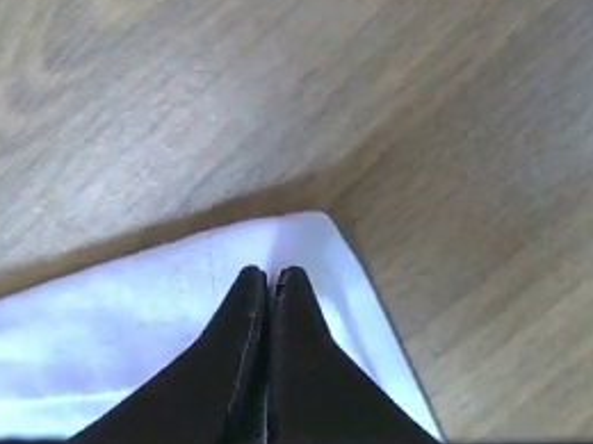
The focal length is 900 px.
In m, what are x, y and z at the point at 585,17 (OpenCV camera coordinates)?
(0.051, -0.036, 0.156)

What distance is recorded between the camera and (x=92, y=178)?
18.0 cm

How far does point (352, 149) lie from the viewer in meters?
0.170

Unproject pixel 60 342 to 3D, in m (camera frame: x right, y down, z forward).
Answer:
(-0.044, 0.022, 0.169)

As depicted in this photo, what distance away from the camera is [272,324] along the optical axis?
0.398 feet

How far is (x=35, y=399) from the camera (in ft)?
0.568

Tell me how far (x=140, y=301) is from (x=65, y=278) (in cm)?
2.6

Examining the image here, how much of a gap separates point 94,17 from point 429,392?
0.099m

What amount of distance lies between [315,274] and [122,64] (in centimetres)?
5.5

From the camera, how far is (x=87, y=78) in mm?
174

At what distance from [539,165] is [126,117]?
7.9 cm

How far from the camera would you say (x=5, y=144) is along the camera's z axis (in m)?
0.181

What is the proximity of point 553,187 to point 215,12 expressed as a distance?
0.071m

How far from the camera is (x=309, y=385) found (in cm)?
9.6

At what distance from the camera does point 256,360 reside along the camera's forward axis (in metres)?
0.109

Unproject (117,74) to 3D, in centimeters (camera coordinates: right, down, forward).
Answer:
(-3.5, -2.9, 17.2)

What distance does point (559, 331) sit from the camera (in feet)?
0.573

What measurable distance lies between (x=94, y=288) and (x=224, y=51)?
52mm
